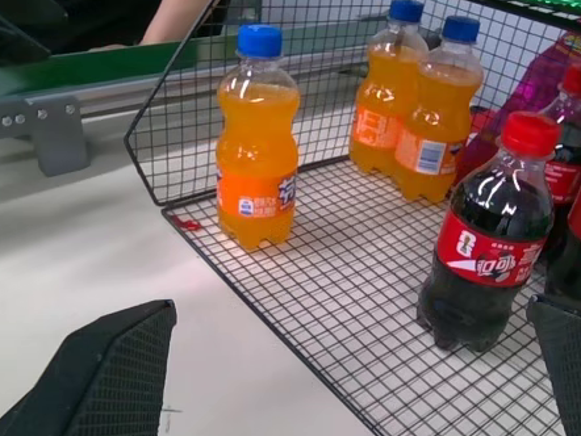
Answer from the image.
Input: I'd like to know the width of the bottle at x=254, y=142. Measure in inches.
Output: About 2 inches.
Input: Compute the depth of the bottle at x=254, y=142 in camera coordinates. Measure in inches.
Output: Roughly 14 inches.
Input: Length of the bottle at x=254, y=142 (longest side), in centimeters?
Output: 15 centimeters.
